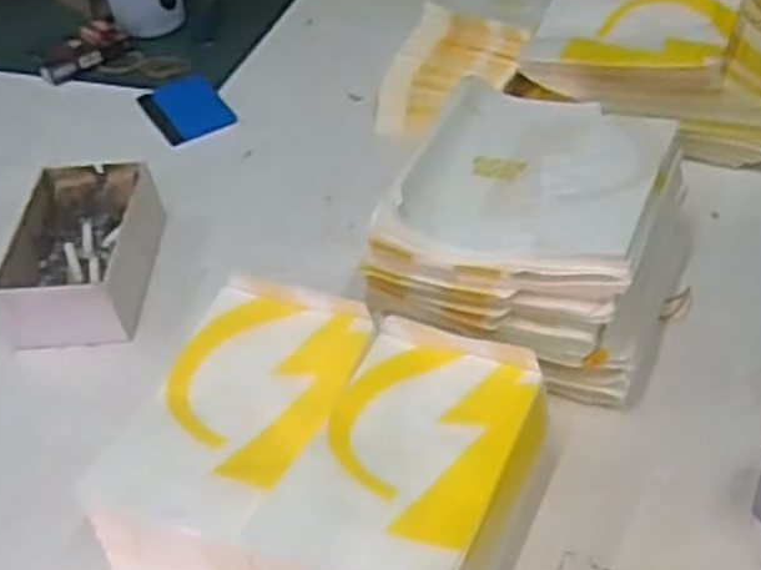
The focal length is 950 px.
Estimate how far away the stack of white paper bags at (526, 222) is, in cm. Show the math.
Endpoints: (390, 187), (677, 285)
Actual span ~ 22.4 cm
Span in the image = sqrt((677 - 390)**2 + (285 - 187)**2) = 303 px
Distance = focal length * actual span / span in the image = 950 * 22.4 / 303 = 70.2 cm
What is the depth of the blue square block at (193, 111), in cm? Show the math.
Endpoints: (154, 125), (219, 93)
Actual span ~ 7.3 cm
Span in the image = sqrt((219 - 154)**2 + (125 - 93)**2) = 72 px
Distance = focal length * actual span / span in the image = 950 * 7.3 / 72 = 96.3 cm
